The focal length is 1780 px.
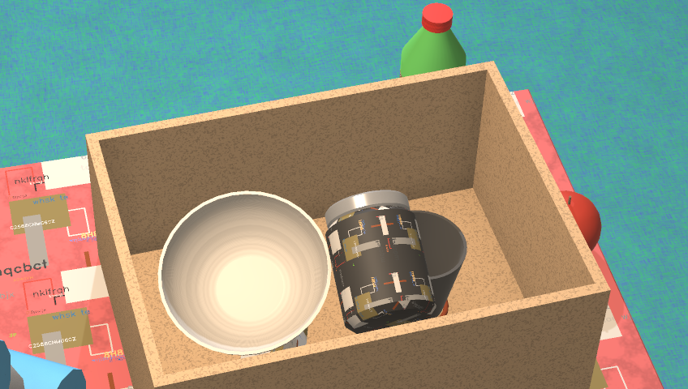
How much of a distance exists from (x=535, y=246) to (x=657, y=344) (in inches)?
39.81

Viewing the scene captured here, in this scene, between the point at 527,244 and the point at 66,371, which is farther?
the point at 527,244

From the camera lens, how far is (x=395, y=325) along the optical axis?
1.56m

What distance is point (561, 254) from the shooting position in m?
1.61

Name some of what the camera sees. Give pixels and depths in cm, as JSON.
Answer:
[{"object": "jar", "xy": [378, 261], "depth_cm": 152.7}]

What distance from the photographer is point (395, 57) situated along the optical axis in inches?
119.70

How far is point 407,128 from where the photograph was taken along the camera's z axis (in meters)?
1.74

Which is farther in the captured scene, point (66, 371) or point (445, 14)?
point (445, 14)

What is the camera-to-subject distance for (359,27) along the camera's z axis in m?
3.09

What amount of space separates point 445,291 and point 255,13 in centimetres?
151.4

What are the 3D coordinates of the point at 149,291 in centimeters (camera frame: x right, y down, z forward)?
(-18.9, 9.4, 172.9)

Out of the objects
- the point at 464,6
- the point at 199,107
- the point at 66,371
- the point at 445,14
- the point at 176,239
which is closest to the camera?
the point at 66,371

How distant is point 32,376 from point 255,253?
26.6 centimetres

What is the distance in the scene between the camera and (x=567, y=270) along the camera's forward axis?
5.241 ft

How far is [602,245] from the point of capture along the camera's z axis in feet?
9.06

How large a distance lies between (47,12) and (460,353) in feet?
5.70

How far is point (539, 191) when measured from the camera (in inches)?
64.19

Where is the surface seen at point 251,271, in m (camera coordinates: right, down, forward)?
(-0.084, 0.070, 1.625)
